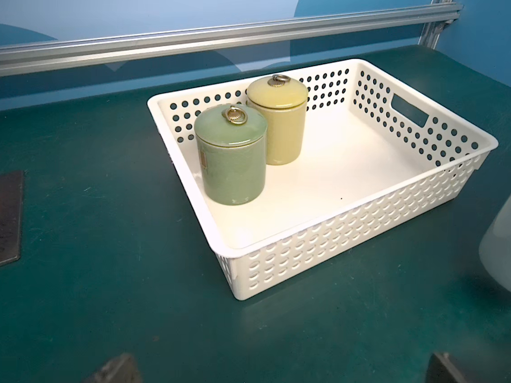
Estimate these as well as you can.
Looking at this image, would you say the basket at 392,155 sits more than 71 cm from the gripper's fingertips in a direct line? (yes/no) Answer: no
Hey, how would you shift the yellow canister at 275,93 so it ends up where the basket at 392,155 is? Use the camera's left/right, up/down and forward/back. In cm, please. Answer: right by 16.2 cm, then down by 6.2 cm, then forward by 6.8 cm
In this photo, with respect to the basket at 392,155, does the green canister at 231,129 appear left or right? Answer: left
